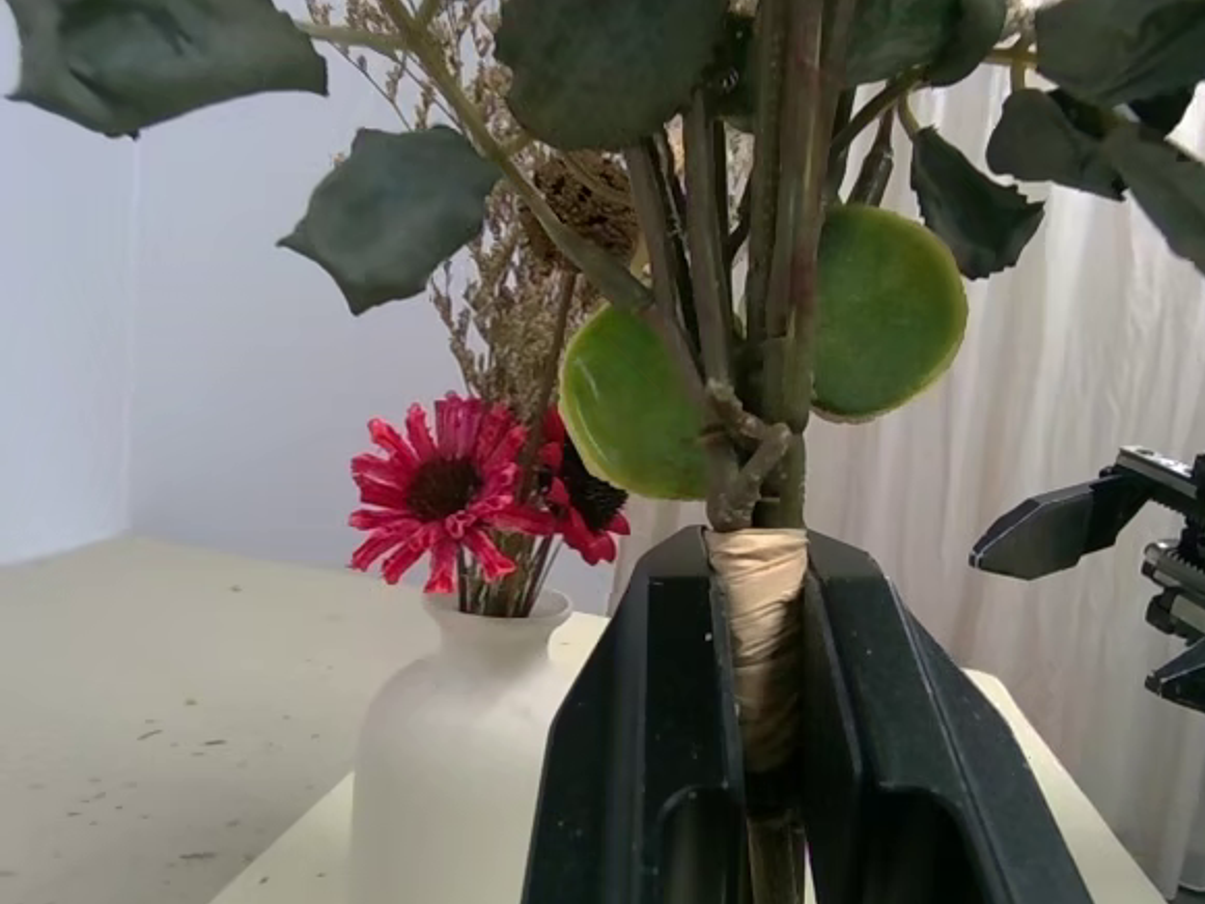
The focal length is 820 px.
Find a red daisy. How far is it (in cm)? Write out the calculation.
Position in the image: (440, 492)
Opposite edges: (352, 522), (517, 474)
Size in the image = sqrt((517 - 352)**2 + (522 - 474)**2) = 172 px
True size ~ 4.3 cm
Distance = focal length * true size / size in the image = 820 * 4.3 / 172 = 20.5 cm
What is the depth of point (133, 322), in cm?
74.3
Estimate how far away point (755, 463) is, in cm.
8.4
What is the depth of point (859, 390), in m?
0.09
